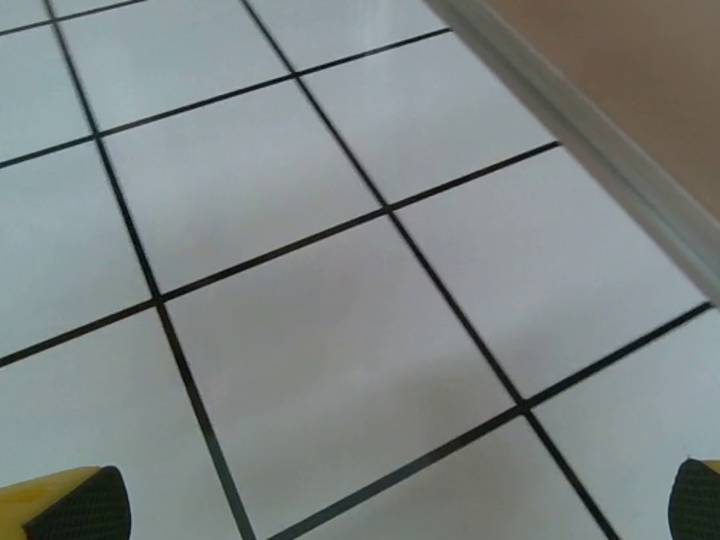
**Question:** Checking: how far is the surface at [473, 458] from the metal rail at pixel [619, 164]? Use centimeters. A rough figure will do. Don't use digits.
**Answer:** Sixteen centimetres.

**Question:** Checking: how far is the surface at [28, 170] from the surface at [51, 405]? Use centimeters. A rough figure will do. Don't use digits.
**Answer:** Twelve centimetres.

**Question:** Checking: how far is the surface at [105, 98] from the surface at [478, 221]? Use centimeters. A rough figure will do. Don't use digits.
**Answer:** Nineteen centimetres.

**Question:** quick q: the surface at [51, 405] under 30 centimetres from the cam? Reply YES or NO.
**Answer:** YES.

